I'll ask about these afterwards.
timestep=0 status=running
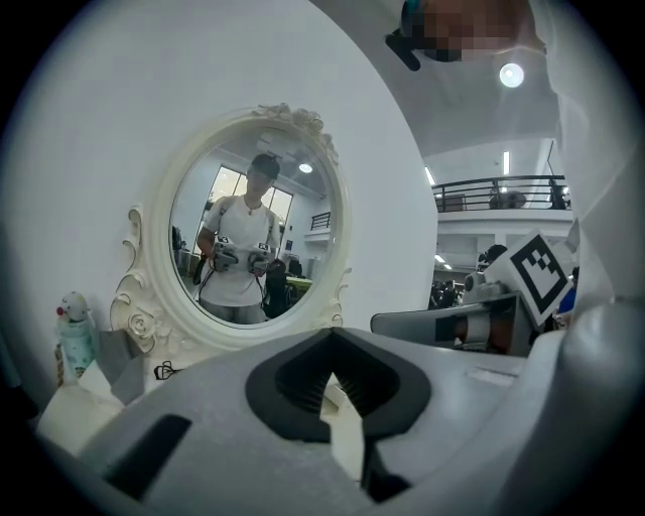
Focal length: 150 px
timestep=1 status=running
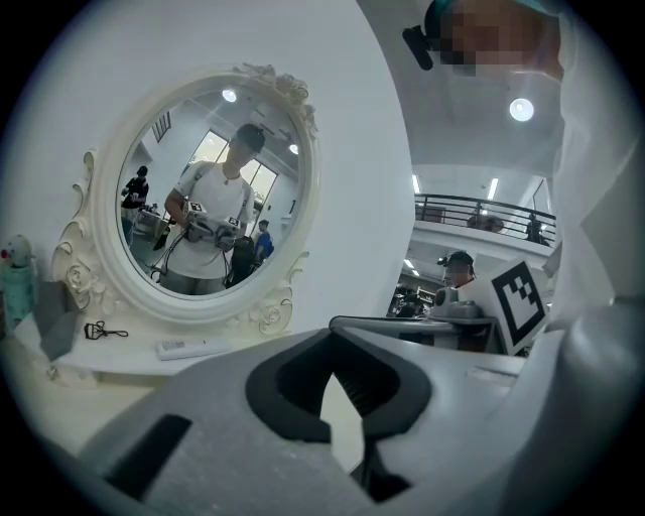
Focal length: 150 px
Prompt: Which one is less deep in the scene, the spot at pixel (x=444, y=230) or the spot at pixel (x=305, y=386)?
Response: the spot at pixel (x=305, y=386)

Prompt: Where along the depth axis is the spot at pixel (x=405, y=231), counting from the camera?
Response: 143.9 cm

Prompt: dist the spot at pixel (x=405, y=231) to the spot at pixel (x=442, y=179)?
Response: 414.4 cm

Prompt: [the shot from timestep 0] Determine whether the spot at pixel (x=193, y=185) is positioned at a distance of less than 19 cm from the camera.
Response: no

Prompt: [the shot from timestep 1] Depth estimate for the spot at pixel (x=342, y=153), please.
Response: 52.6 cm

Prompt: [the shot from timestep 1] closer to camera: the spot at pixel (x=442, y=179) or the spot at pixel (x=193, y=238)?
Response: the spot at pixel (x=193, y=238)

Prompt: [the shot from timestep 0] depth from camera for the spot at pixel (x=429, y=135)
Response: 312.7 cm

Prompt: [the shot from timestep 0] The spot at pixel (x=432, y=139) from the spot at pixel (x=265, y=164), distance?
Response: 515.7 cm

